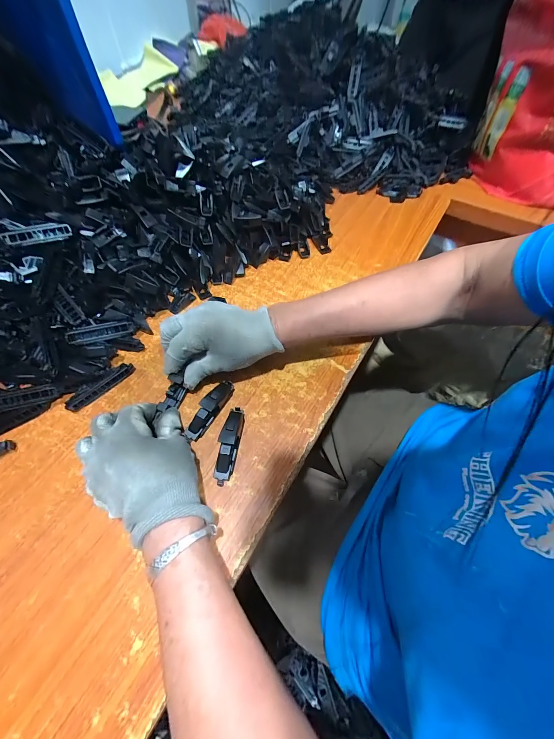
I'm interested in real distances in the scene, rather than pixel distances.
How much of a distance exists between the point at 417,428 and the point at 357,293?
0.733 feet

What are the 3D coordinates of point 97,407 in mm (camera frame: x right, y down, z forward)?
(-213, 46, 346)

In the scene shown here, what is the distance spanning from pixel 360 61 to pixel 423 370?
0.64 meters

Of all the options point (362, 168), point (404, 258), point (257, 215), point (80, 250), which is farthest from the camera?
point (362, 168)

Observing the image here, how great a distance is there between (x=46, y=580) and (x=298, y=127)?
2.562 feet

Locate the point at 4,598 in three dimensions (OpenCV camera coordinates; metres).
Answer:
(-0.237, 0.200, 0.254)

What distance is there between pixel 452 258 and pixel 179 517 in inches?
14.17

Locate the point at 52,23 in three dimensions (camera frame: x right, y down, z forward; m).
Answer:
(-0.274, -0.423, 0.356)

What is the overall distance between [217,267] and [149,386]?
0.20 m

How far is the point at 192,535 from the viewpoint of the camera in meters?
0.23

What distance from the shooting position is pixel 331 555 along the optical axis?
0.35 meters

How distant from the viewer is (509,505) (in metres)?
0.21

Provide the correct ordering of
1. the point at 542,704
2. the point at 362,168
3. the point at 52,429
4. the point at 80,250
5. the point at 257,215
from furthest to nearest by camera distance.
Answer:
1. the point at 362,168
2. the point at 257,215
3. the point at 80,250
4. the point at 52,429
5. the point at 542,704

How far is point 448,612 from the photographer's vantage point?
185mm

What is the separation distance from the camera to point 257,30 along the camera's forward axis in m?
0.64

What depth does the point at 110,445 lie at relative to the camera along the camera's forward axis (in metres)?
0.26

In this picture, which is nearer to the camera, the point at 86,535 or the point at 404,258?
the point at 86,535

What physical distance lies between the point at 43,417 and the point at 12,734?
0.849ft

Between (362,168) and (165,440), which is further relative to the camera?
(362,168)

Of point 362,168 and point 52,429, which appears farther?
point 362,168

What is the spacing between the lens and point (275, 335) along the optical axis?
1.027ft

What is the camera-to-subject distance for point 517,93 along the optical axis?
0.50 meters

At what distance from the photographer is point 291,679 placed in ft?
1.69
